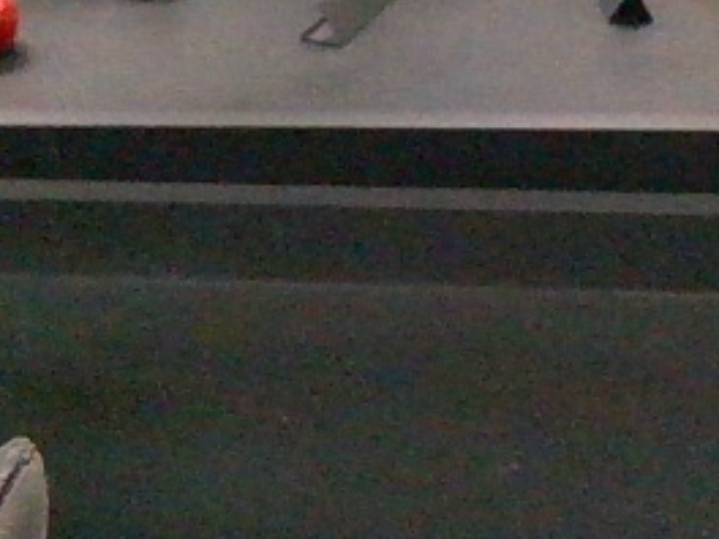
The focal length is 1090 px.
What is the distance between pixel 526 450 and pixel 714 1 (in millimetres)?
756

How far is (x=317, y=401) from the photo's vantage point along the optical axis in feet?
2.338

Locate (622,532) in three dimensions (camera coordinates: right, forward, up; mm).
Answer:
(148, 608, -148)

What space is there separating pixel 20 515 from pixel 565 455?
1.943ft

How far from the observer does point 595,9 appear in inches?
47.64

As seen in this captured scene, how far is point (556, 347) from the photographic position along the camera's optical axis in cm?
74.5

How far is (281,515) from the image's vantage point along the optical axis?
24.90 inches

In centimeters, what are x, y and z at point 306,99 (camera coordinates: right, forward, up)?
(-5.1, 105.5, 16.6)

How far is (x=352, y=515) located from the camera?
0.629 meters

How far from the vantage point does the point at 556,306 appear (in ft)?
2.568

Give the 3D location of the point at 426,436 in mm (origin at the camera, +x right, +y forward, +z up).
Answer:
(42, 679, -104)

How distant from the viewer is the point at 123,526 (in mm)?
633

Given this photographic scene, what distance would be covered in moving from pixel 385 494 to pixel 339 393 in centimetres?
9.5

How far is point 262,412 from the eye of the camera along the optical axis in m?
0.706

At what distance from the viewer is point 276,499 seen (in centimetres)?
64.3

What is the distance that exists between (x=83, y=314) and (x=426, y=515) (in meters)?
0.318

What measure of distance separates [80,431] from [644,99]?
0.612 m
